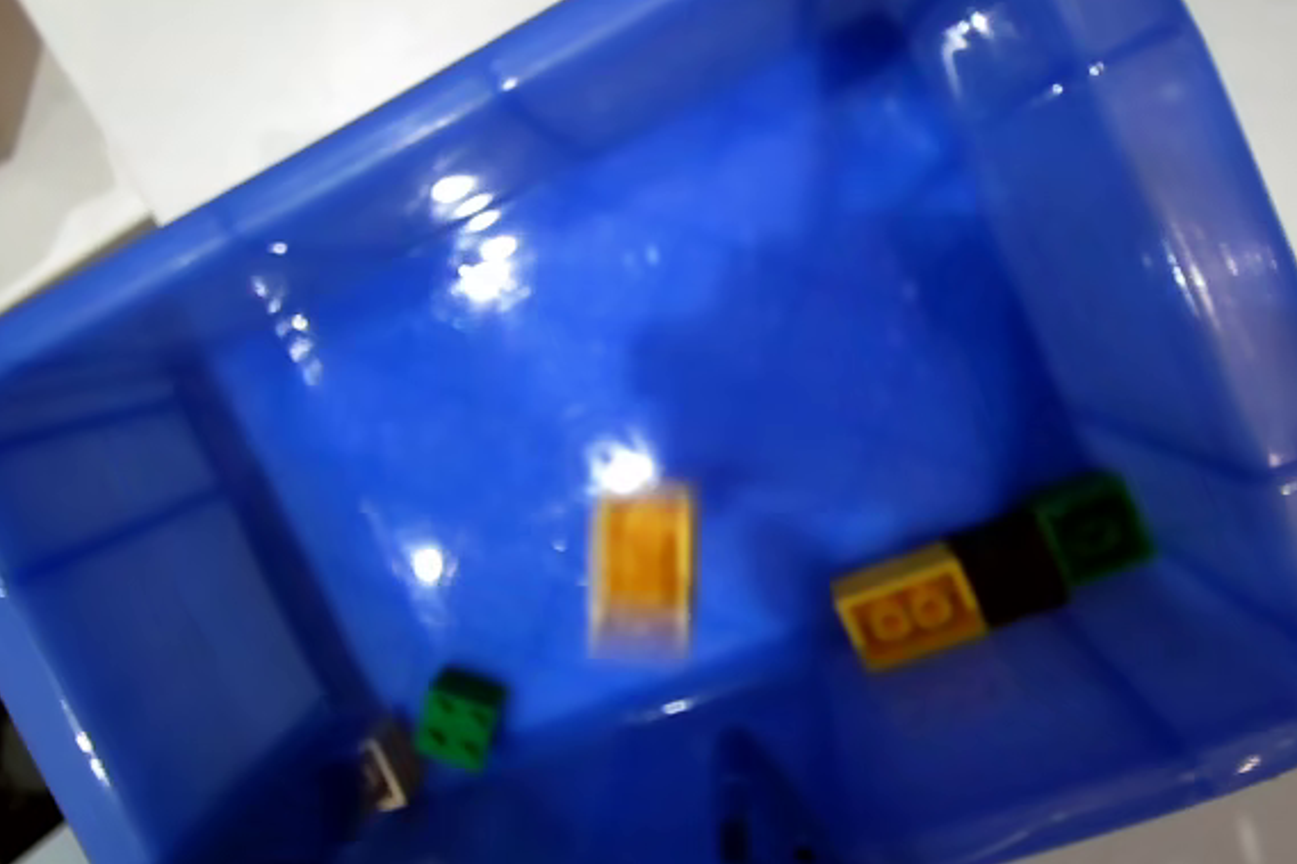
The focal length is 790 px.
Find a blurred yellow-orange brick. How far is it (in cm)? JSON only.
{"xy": [641, 568], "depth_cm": 19.5}
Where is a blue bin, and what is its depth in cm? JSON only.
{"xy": [1186, 286], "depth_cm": 11.1}
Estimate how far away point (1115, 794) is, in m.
0.12
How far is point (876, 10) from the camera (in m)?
0.17
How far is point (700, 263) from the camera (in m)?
0.18
